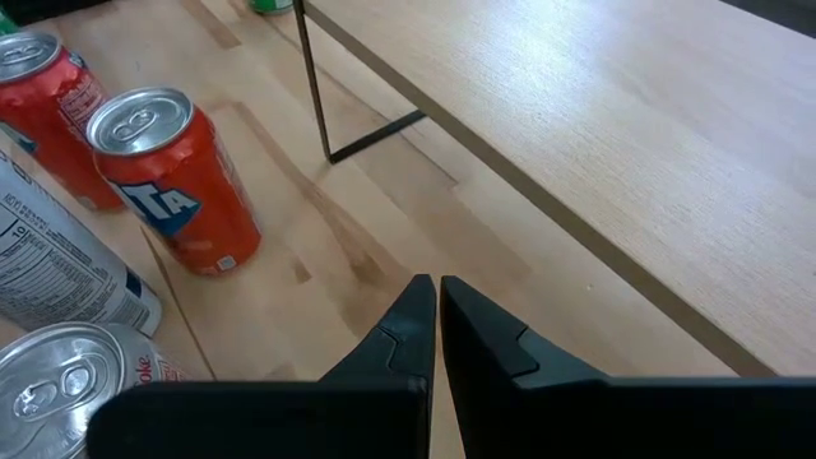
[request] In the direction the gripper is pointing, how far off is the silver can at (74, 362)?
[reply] 0.024 meters
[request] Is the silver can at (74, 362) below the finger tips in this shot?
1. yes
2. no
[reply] 1
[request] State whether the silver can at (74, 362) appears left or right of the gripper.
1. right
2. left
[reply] 2
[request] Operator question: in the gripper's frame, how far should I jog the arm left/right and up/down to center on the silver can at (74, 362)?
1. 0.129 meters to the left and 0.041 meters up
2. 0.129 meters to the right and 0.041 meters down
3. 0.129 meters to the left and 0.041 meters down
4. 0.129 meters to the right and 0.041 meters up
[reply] 3
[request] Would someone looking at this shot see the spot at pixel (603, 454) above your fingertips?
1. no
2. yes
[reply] 1
